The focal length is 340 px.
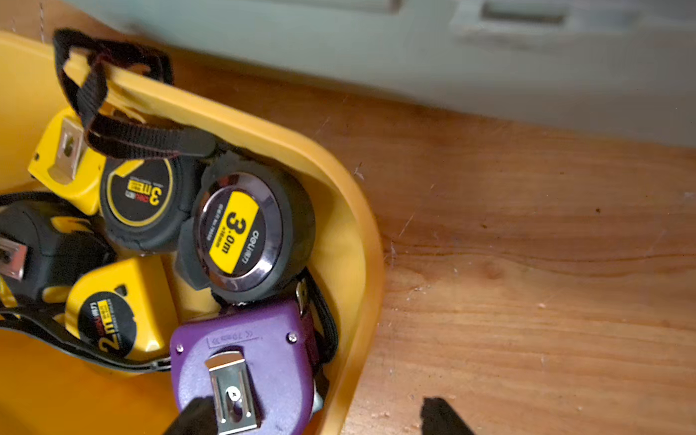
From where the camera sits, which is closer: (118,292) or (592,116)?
(592,116)

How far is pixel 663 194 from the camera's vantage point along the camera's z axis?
0.154 metres

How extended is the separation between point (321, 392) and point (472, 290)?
0.085 metres

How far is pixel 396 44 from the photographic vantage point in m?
0.104

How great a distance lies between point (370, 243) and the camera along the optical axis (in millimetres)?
112

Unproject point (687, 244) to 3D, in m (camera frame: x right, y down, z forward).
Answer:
(0.142, 0.011, 0.151)

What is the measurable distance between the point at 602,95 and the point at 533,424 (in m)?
0.132

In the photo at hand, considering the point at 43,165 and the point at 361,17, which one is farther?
the point at 43,165

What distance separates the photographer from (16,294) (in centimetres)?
17.1

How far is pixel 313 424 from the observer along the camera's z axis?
0.156 meters

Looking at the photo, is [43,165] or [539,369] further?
[43,165]

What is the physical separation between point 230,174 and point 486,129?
0.123 meters

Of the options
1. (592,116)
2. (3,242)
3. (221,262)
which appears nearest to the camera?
(592,116)

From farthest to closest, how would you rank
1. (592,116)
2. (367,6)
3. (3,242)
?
(3,242) → (592,116) → (367,6)

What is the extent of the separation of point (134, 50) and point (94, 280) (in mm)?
111

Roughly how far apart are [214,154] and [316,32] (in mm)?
77

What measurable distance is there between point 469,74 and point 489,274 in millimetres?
90

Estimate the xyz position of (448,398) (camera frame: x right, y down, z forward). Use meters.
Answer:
(0.048, 0.082, 0.164)

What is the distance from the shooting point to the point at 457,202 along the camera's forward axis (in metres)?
0.170

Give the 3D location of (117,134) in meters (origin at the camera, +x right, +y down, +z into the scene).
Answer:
(-0.109, -0.036, 0.151)

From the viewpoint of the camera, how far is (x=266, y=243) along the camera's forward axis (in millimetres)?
143

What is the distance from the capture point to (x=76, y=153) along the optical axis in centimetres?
18.0

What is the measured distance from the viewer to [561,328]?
157 mm
